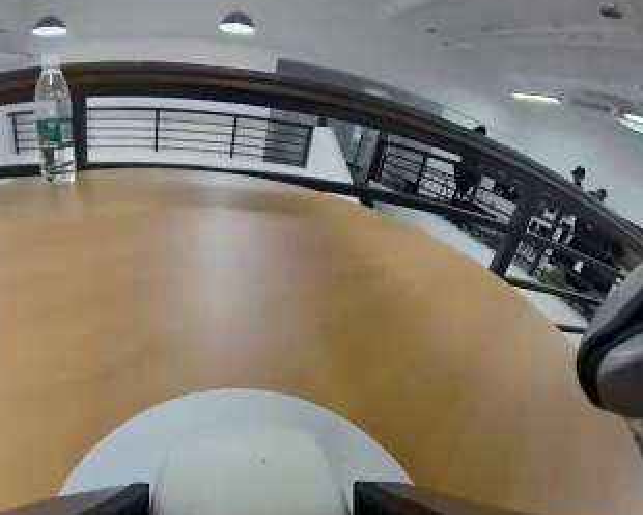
depth reading for the surface at (98, 343): 0.152 meters
distance from camera to the surface at (71, 219): 0.312 meters
straight-line distance the surface at (71, 219) to the surface at (339, 127): 7.106 meters
lens-to-surface at (191, 156) distance: 5.335 meters
the surface at (339, 127) distance to camera: 6.837 meters
deeper object, the surface at (75, 314) vs the surface at (86, 202): The surface at (86, 202)
camera depth of the surface at (54, 181): 0.433 meters
